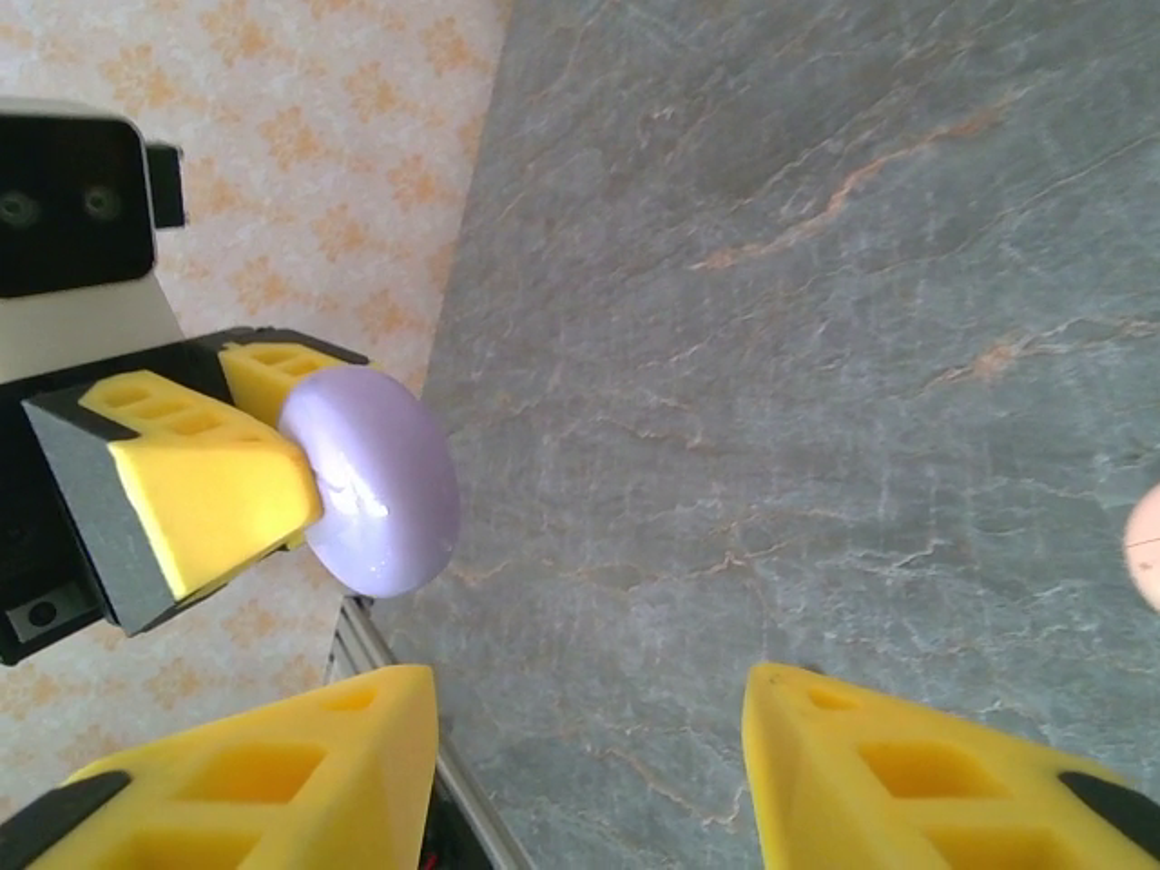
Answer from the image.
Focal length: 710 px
Question: Depth of the lilac earbud from the viewer, in centimetres?
Answer: 13.4 cm

Question: What width must the gripper clear to close on the lilac earbud, in centimetres?
Answer: 2.6 cm

Question: wondering how long the lilac earbud is
Use centimetres.
Answer: 4.7 cm

